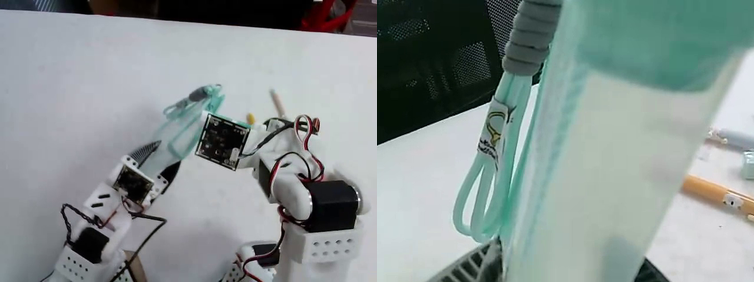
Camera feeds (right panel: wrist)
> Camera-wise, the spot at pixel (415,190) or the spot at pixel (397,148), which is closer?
The spot at pixel (415,190)
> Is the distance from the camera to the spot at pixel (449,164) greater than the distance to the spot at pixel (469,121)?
No
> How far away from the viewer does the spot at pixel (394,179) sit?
Approximately 38.1 cm
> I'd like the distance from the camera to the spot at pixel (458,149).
Approximately 39.8 cm
